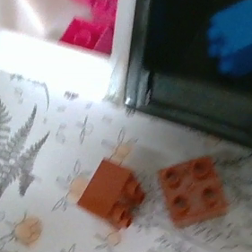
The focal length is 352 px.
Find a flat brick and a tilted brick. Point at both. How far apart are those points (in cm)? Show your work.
Flat brick: at (192, 193), depth ≈ 19.3 cm
Tilted brick: at (111, 193), depth ≈ 19.1 cm
Difference across the image ≈ 4.4 cm
Depth difference = 19.3 − 19.1 = 0.2 cm
Straight-line distance = √(difference across the image² + depth difference²) = √(4.4² + 0.2²) = 4.4 cm
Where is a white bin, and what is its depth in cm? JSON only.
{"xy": [35, 60], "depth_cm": 24.1}
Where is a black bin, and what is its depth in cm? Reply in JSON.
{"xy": [232, 109], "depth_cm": 18.6}
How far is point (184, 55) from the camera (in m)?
0.246
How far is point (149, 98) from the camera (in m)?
0.207
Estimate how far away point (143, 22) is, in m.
0.189
